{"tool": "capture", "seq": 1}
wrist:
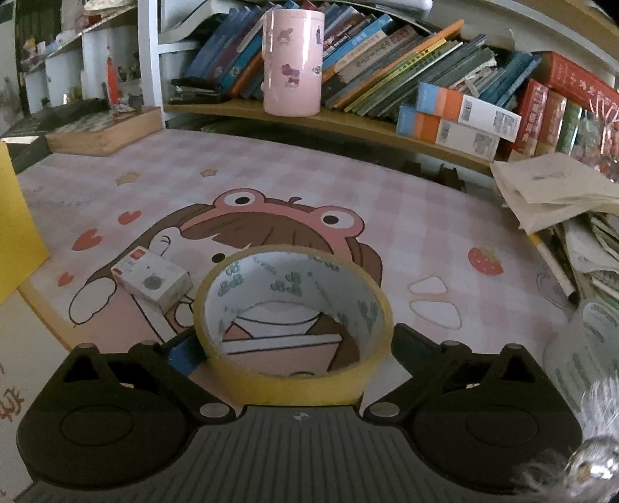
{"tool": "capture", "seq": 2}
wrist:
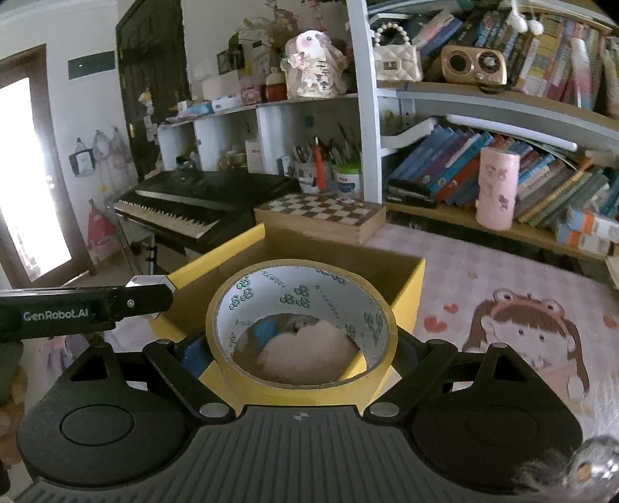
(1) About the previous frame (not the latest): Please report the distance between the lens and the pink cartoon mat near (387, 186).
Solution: It's about 310 millimetres away.
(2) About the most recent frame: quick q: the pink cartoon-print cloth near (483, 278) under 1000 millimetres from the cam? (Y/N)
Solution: Y
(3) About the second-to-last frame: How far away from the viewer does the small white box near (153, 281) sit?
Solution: I'd say 167 millimetres.
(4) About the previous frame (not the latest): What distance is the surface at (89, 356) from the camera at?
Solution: The camera is 67 millimetres from the surface at (89, 356).
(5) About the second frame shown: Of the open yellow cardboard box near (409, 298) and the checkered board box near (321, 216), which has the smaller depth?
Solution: The open yellow cardboard box, I think.
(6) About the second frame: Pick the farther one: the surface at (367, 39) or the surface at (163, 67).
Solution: The surface at (163, 67), by depth.
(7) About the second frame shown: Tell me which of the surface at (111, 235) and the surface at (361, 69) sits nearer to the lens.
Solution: The surface at (361, 69) is closer to the camera.
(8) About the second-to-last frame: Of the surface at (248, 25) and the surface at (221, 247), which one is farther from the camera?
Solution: It would be the surface at (248, 25).
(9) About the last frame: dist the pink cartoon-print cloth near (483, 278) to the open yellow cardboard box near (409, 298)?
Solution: I get 266 millimetres.
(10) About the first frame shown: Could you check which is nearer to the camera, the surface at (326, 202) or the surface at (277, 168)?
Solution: Closer: the surface at (326, 202)
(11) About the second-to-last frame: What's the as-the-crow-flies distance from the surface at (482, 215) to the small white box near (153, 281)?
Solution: Close to 330 millimetres.
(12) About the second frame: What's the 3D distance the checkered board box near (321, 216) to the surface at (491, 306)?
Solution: 384 millimetres
